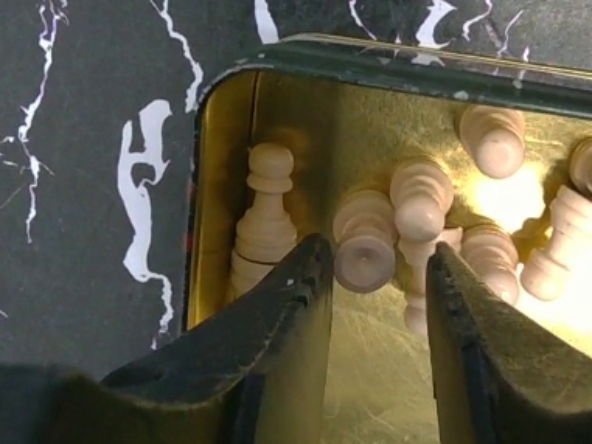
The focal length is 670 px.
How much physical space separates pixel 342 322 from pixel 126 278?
62 millimetres

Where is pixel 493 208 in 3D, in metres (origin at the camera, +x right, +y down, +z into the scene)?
(0.050, -0.003, 0.166)

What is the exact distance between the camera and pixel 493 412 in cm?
6.3

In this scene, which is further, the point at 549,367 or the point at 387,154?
the point at 387,154

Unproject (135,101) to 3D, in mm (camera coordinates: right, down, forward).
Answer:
(-41, -32, 181)

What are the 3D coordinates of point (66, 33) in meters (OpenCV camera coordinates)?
(-0.058, -0.049, 0.178)

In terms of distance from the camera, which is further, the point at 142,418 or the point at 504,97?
the point at 504,97

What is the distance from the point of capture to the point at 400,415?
0.193m

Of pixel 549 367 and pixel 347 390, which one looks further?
pixel 347 390

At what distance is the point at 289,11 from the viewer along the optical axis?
0.165 m

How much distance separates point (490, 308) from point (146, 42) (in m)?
0.117

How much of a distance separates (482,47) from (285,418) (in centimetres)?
11.1

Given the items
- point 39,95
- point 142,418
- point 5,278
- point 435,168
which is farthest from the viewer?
point 5,278

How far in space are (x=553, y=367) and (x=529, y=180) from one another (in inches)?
3.71

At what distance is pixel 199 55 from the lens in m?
0.173

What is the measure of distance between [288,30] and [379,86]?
5.9 cm

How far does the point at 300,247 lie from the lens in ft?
0.448

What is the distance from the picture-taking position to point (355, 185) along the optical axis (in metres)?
0.165

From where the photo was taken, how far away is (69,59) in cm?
18.0

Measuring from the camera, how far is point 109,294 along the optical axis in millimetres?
201

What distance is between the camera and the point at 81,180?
191 mm

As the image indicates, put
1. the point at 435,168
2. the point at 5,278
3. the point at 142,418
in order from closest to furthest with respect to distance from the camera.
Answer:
the point at 142,418, the point at 435,168, the point at 5,278
